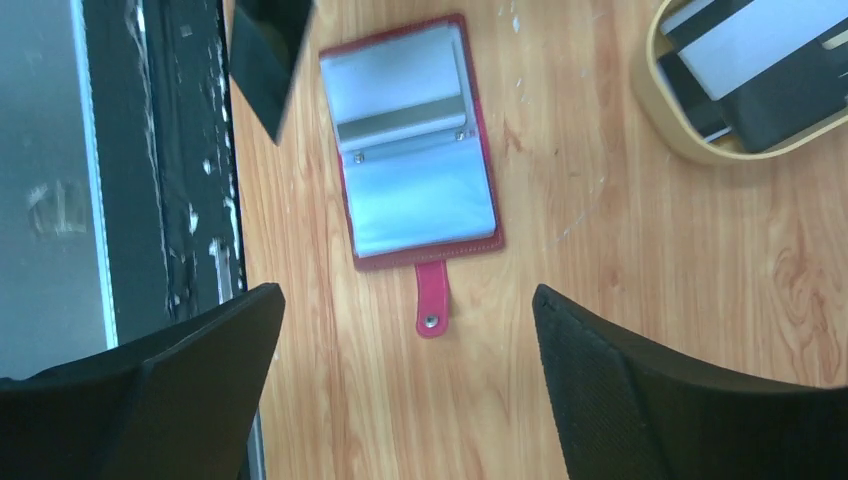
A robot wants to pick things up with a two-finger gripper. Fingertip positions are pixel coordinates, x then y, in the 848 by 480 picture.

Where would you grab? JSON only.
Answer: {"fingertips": [[404, 312], [464, 302]]}

